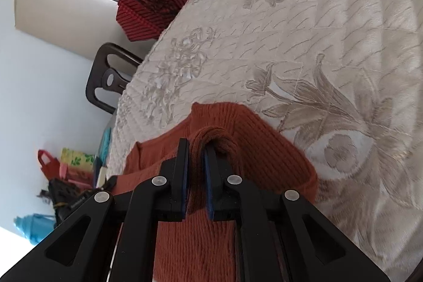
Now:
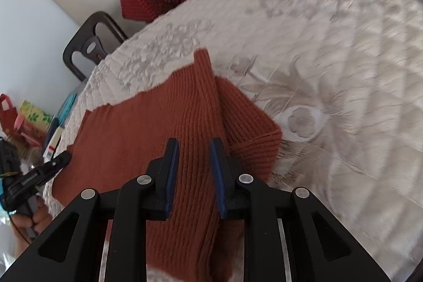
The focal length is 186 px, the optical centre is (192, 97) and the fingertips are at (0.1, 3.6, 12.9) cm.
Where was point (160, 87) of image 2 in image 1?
[183, 124]
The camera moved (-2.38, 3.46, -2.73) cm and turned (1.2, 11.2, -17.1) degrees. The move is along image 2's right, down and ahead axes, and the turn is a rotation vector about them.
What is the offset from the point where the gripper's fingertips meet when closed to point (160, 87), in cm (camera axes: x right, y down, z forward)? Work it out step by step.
In image 1: (183, 124)
Lens distortion: small
With the camera's turn undone = (183, 124) rotated by (-1.2, -11.2, 17.1) degrees = (138, 119)
Shift in y = 119 - 87 = 32 px
Pixels from centre = 119 - 97 = 22 px
Depth = (focal length * move down - pixels from centre * move ahead) / shift = (186 * 3.46 - 22 * (-2.73)) / 32 = (643.56 - (-60.06)) / 32 = 703.62 / 32 = 22.0 cm
Right of the camera = (x - centre x) * depth / focal length = (160 - 192) * 22.0 / 186 = -3.8 cm
Down from the camera = (y - centre y) * depth / focal length = (87 - 97) * 22.0 / 186 = -1.2 cm
From the fingertips = (right, down, depth) - fingertips = (-3.8, -1.2, 22.0) - (0.1, 3.6, 12.9) = (-3.9, -4.8, 9.1) cm
Between the fingers? no
